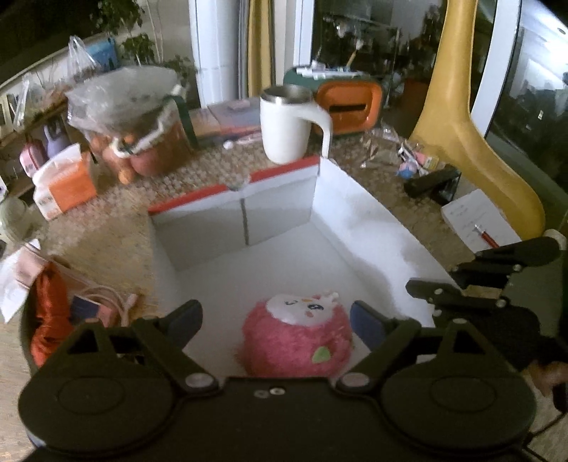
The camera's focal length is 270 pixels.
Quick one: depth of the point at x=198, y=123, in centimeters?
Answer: 50.8 cm
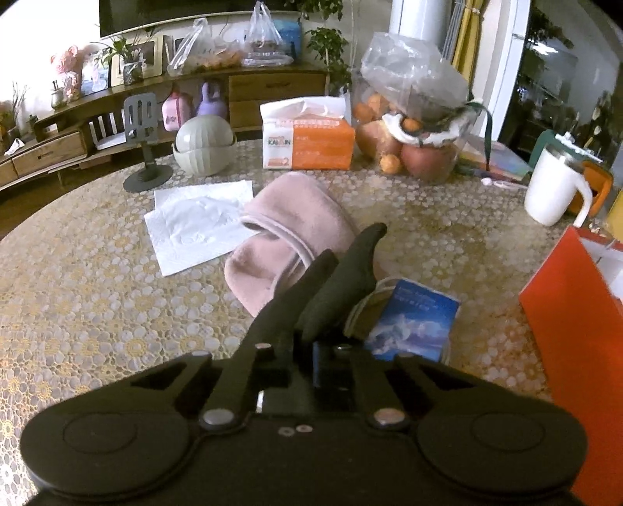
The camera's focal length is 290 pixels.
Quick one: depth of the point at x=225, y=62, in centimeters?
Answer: 118.8 cm
